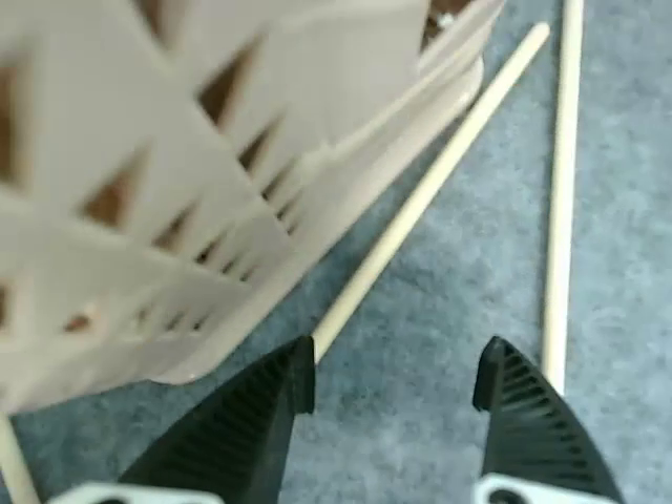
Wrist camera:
- Camera-to-surface at <526, 485> range? Roughly is fine. Use a full sentence.
- From where the picture was taken, the surface at <526, 485> is about 3 inches away.
- Estimate the true distance between the surface at <442, 441> and the surface at <608, 145>. Roughly is fine. Use a full sentence.
- From the surface at <442, 441> to the surface at <608, 145> it is 4 inches.
- What's the depth of the surface at <548, 354> in this frame? Roughly is fine. Use a full sentence.
- The surface at <548, 354> appears at a camera distance of 6 inches.
